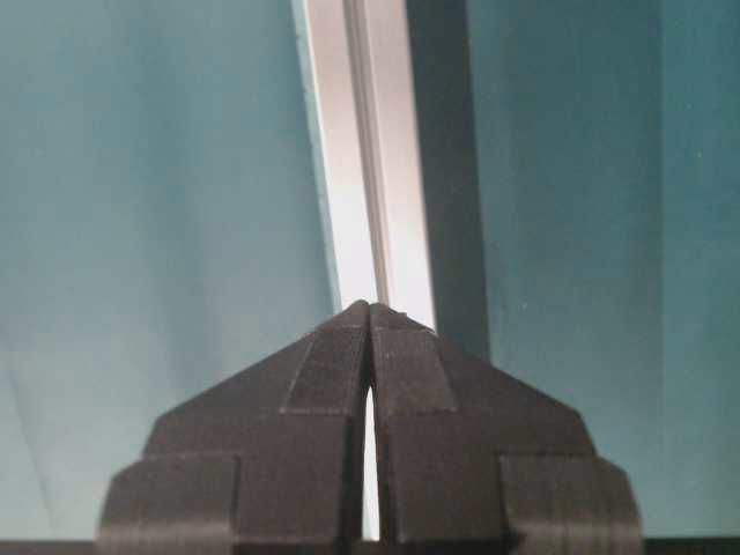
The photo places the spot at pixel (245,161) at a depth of 27.7 centimetres.
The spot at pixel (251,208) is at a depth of 28.3 centimetres.
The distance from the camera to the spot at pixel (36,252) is 29.1 centimetres.
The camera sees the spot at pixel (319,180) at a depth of 27.6 centimetres.
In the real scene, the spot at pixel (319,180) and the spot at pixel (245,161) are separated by 2.8 centimetres, point to point.
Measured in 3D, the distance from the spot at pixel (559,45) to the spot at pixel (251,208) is 12.5 centimetres.
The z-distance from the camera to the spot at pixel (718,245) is 28.2 centimetres.
